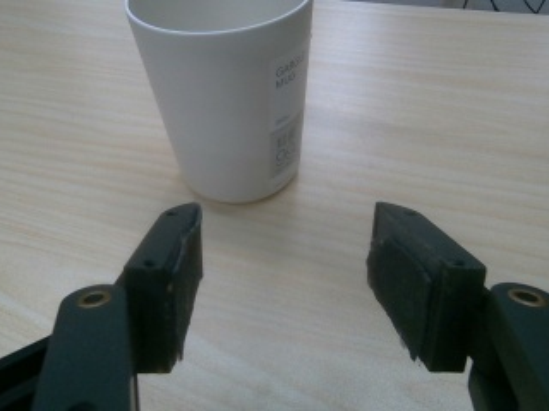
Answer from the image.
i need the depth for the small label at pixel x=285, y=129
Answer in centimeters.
17.3
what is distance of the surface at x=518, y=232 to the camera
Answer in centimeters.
19.0
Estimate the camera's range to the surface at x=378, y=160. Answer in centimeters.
22.5
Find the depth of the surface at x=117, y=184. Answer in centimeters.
21.6
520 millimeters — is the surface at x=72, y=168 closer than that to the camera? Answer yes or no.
Yes.
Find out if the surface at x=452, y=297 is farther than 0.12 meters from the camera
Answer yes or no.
No.
